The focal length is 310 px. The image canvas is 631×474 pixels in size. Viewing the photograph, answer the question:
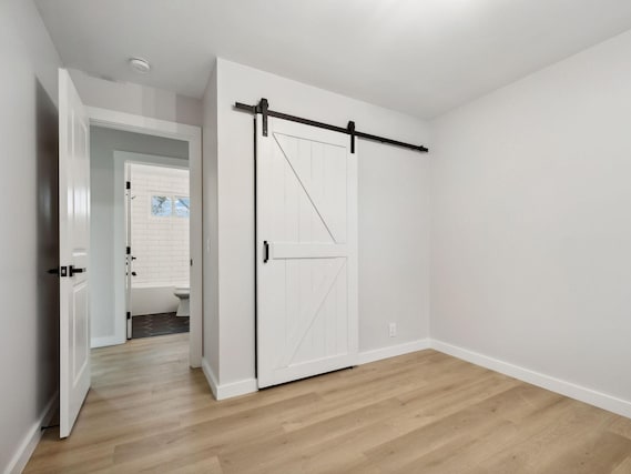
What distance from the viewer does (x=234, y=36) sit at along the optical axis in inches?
84.0

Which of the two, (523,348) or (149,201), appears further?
(149,201)

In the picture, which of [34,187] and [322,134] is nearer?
[34,187]

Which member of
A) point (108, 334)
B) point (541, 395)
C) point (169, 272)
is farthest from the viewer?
point (169, 272)

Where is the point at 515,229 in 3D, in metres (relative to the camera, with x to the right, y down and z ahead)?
(1.73, -0.07, 2.61)

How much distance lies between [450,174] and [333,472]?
2820 mm

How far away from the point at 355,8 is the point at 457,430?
262cm

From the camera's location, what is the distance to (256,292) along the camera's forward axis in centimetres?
245

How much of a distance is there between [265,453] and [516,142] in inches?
117

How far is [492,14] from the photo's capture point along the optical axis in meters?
1.85

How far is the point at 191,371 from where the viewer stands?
2878 mm

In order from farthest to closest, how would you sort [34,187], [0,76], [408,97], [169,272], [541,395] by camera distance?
[169,272] > [408,97] > [541,395] > [34,187] > [0,76]

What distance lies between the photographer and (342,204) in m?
2.83

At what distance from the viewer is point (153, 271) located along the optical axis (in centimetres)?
587

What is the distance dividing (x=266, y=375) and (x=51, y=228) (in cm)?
184

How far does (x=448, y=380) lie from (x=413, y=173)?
6.72 feet

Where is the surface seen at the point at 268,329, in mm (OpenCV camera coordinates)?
(-363, 729, 2475)

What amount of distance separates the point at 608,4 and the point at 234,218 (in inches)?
106

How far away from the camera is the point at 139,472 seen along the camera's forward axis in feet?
5.16

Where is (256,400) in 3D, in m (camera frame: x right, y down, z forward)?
(-0.43, 1.20, 2.30)

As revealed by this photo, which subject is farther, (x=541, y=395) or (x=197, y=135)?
(x=197, y=135)

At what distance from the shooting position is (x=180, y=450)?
1737 millimetres

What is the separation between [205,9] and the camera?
1898 mm
